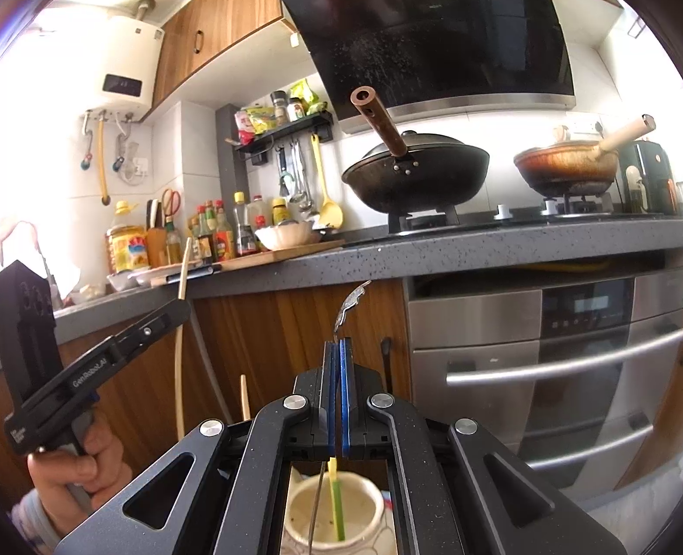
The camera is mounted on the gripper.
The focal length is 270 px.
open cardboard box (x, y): Open cardboard box not visible
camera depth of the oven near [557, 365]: 26 cm
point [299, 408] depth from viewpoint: 8 cm
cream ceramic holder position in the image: [374, 505]
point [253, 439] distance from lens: 6 cm
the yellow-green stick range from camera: 16 cm
